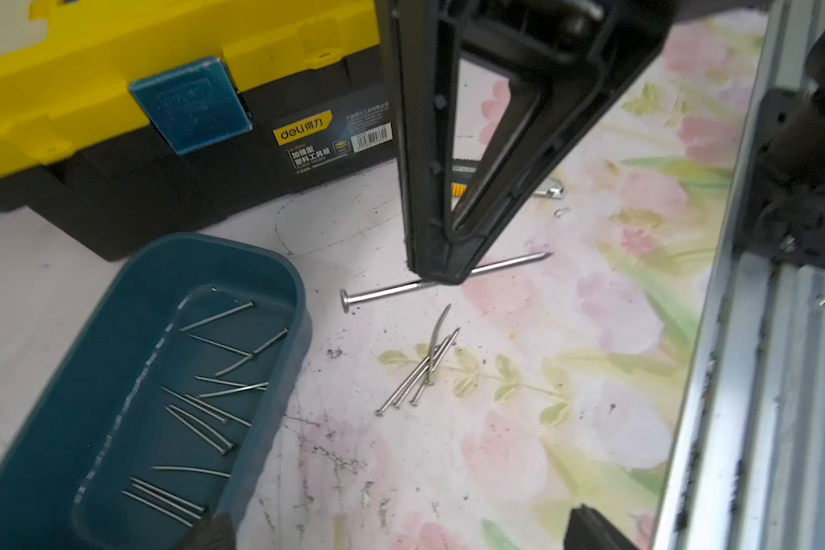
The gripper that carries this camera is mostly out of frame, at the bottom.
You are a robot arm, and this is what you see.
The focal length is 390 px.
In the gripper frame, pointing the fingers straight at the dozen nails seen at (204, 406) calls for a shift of 16.5 centimeters to the left and 12.9 centimeters down.
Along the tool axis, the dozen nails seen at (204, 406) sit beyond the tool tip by 20.1 centimeters.
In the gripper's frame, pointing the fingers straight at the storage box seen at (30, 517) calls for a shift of 25.7 centimeters to the left and 15.5 centimeters down.
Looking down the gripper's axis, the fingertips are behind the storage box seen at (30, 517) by 12.1 centimeters.
